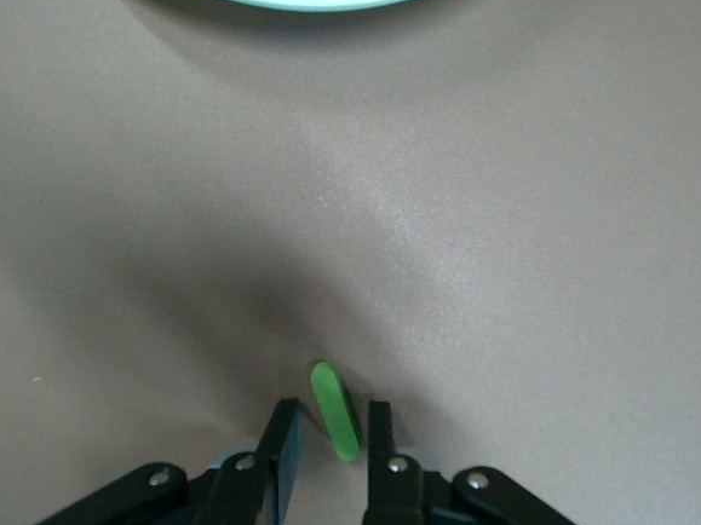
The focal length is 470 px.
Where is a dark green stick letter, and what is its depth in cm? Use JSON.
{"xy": [335, 414], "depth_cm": 15.2}
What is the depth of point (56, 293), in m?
0.15
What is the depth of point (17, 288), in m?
0.15
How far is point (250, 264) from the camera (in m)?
0.16
